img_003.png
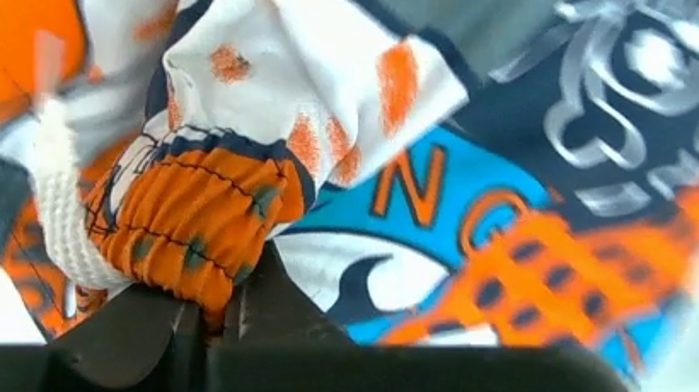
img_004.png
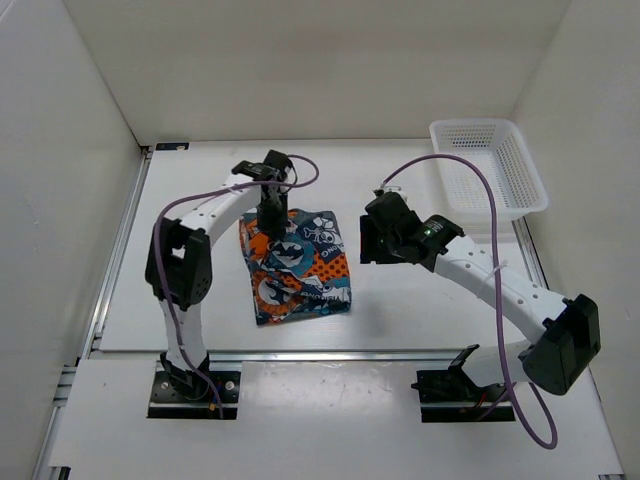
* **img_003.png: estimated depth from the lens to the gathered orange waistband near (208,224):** 10.8 centimetres
